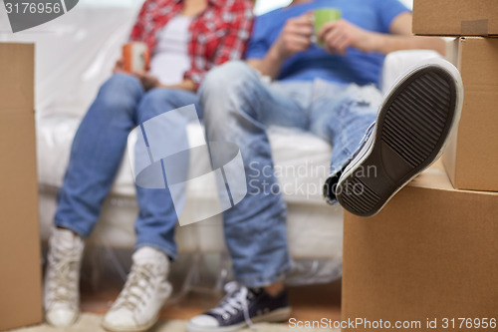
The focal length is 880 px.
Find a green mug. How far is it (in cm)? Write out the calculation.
Position in the image: (324, 19)
Edge pixels: (317, 44), (331, 8)
Size in the image = sqrt((331 - 317)^2 + (44 - 8)^2) = 39 px
True size: about 8.8 cm
Distance = focal length * true size / size in the image = 880 * 8.8 / 39 = 198.6 cm
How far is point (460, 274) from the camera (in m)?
1.56
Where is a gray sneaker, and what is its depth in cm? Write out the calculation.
Position in the image: (63, 278)
Edge pixels: (60, 326), (66, 229)
Size in the image = sqrt((66 - 60)^2 + (326 - 229)^2) = 97 px
True size: about 21.5 cm
Distance = focal length * true size / size in the image = 880 * 21.5 / 97 = 195.1 cm
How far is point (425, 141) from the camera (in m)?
1.47
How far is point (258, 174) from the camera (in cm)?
189.7
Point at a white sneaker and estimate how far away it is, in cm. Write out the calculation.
Position in the image: (403, 137)
Edge pixels: (350, 210), (453, 67)
Size in the image = sqrt((453 - 350)^2 + (210 - 67)^2) = 176 px
True size: about 29.5 cm
Distance = focal length * true size / size in the image = 880 * 29.5 / 176 = 147.5 cm
